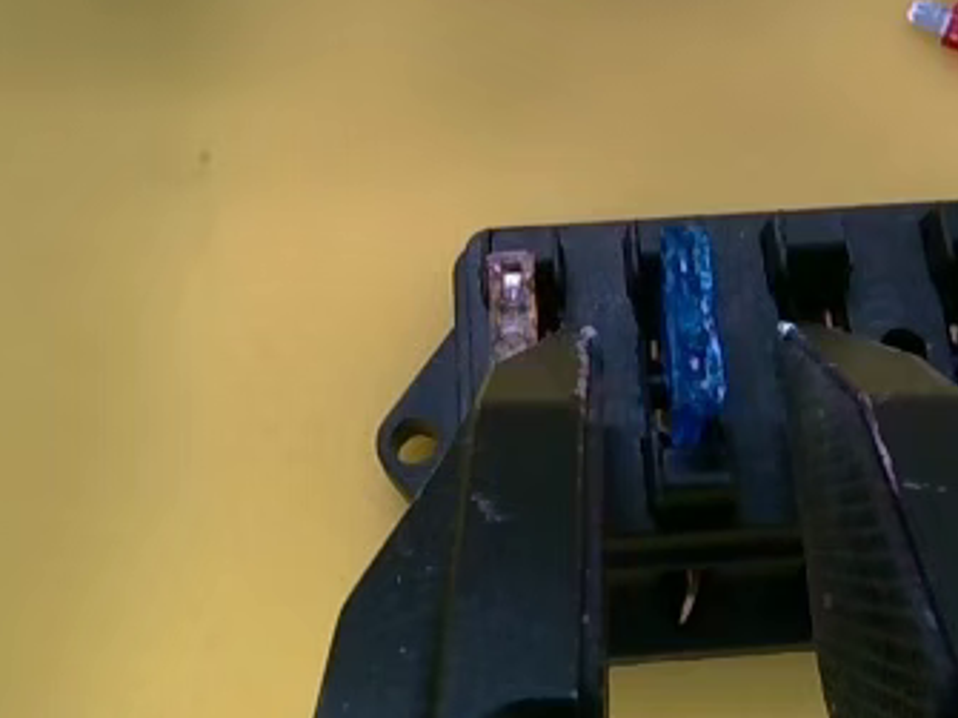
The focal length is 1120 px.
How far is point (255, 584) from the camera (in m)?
0.134
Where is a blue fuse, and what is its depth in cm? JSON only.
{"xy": [690, 316], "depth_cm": 11.5}
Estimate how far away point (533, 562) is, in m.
0.066
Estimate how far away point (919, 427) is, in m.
0.076
